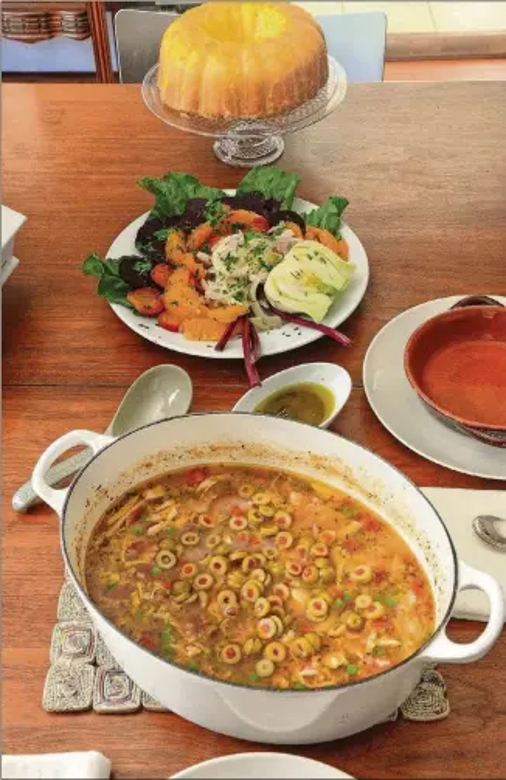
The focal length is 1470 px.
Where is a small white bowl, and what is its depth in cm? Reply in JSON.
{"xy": [303, 377], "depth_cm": 148.3}
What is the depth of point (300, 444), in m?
1.30
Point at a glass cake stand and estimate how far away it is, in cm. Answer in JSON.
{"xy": [250, 131], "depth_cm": 186.0}
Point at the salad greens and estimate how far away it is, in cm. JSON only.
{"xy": [201, 210], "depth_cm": 168.6}
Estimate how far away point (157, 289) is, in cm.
160.3
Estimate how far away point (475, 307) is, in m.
1.51
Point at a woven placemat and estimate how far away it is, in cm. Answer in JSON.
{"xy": [120, 692], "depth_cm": 124.2}
